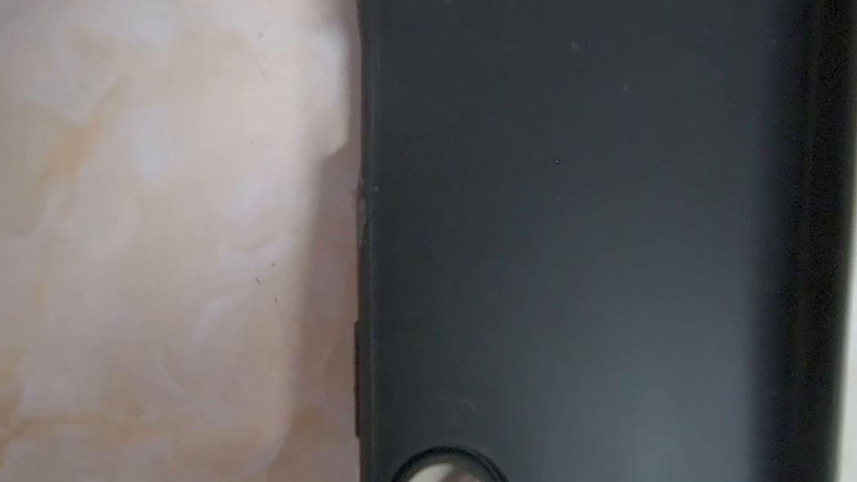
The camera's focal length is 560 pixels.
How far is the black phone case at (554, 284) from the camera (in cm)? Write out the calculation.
Real size ≈ 9.2 cm
Edge pixels: (358, 271), (847, 304)
Size in pixels = √((847 - 358)² + (304 - 271)²) = 490 px
Distance from the camera = focal length × real size / size in pixels = 560 × 9.2 / 490 = 10.5 cm
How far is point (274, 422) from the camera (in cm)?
10.3
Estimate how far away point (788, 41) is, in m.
0.09
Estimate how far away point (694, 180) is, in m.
0.10
